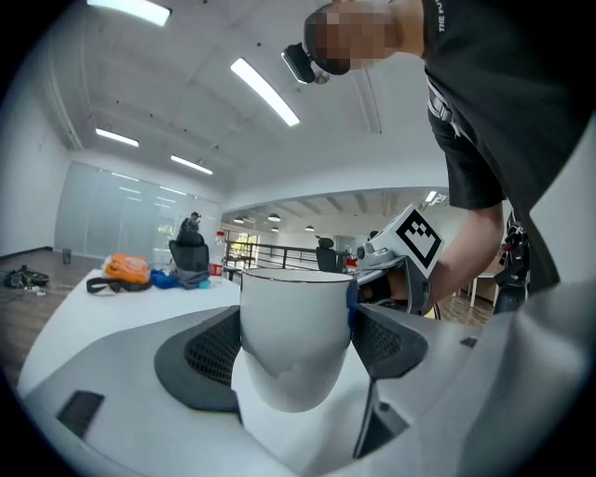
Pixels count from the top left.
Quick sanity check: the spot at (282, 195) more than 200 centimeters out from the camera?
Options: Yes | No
Yes
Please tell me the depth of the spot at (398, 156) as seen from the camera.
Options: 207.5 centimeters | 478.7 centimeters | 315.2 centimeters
207.5 centimeters
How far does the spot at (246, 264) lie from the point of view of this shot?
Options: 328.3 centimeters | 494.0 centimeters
494.0 centimeters
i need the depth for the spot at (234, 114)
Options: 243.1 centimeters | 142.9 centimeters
243.1 centimeters
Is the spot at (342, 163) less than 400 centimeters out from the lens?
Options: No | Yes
Yes
